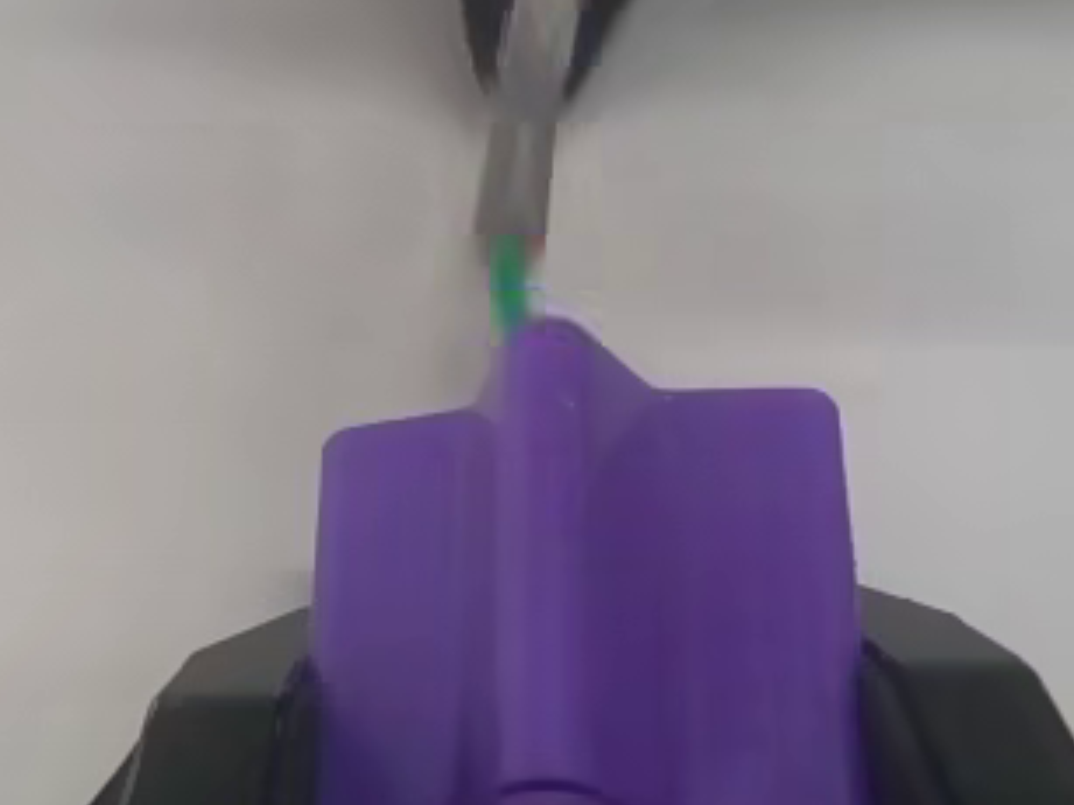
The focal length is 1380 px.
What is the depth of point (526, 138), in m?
0.12
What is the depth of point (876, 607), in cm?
8.6
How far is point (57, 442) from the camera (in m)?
0.12
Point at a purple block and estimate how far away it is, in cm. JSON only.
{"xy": [585, 635], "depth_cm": 7.2}
